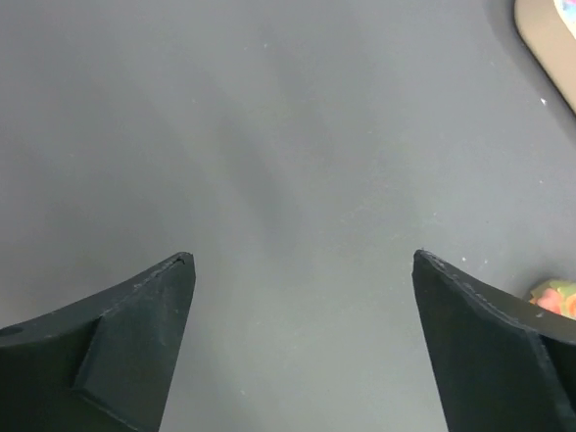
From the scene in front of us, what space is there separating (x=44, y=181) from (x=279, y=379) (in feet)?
0.67

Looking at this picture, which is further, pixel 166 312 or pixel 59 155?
pixel 59 155

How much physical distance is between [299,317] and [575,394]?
22.5 centimetres

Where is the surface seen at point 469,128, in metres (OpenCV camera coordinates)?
(0.148, -0.071, 0.304)

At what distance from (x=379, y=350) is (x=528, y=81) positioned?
25.7cm

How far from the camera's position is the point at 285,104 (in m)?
0.27

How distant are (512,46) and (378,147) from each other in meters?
0.15

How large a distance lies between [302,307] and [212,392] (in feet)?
0.28

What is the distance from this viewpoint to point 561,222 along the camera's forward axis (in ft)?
1.06

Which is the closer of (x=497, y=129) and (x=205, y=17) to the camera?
(x=205, y=17)

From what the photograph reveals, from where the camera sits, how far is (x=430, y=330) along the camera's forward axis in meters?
0.13

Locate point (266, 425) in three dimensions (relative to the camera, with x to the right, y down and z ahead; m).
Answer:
(-0.015, 0.149, 0.272)

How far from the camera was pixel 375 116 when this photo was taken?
287 mm

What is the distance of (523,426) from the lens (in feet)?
0.24

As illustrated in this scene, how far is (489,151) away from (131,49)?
0.919ft

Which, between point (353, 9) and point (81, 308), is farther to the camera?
point (353, 9)

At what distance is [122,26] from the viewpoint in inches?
9.82

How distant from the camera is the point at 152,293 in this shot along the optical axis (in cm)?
11.2

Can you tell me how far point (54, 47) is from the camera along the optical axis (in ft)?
0.79

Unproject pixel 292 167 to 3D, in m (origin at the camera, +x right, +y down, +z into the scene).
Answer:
(0.003, -0.035, 0.274)

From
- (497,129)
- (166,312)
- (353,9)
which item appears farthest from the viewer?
(497,129)

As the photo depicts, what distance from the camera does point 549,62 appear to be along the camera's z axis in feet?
1.00

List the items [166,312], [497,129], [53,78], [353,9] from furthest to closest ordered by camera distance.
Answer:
[497,129] > [353,9] > [53,78] > [166,312]
